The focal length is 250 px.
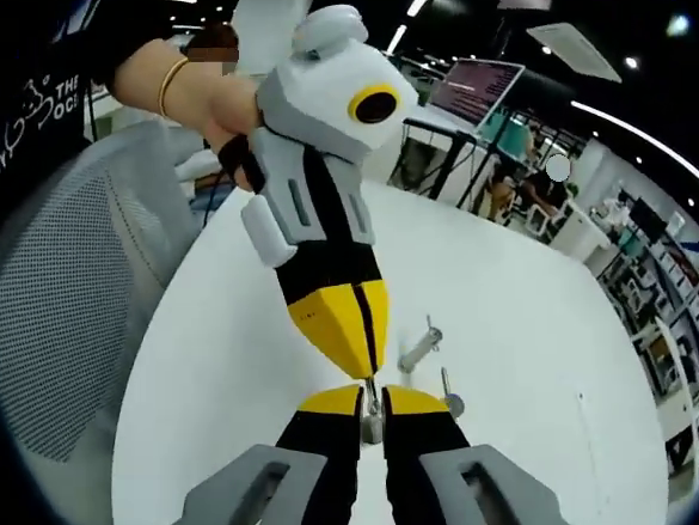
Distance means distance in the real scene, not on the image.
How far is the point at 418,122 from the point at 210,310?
0.515 metres

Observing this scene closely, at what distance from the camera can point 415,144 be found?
1962 mm

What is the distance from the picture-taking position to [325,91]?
0.318 feet

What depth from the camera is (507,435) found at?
184 mm

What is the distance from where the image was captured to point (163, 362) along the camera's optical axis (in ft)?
0.547

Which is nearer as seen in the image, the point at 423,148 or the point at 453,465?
the point at 453,465

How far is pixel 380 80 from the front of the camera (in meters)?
0.098

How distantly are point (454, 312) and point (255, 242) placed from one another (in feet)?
0.911

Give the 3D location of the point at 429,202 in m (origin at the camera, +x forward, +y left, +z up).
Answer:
(0.541, -0.180, 0.137)

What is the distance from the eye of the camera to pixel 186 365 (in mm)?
175

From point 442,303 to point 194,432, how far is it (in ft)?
1.030

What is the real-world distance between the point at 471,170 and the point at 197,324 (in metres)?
2.028

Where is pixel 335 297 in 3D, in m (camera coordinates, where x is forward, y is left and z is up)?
(0.106, 0.006, -0.015)

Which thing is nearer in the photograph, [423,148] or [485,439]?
[485,439]

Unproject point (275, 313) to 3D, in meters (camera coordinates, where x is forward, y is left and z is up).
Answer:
(0.242, 0.074, -0.051)

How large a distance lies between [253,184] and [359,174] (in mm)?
77

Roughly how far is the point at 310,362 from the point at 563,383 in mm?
375

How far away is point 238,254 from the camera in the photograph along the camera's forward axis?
11.24 inches

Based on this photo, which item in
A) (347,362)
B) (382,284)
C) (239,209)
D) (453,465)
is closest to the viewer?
(453,465)

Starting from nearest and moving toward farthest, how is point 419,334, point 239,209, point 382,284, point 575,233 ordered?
point 382,284 < point 419,334 < point 239,209 < point 575,233

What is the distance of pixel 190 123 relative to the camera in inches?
5.81

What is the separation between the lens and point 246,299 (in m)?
0.245

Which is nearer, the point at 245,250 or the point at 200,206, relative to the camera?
the point at 245,250
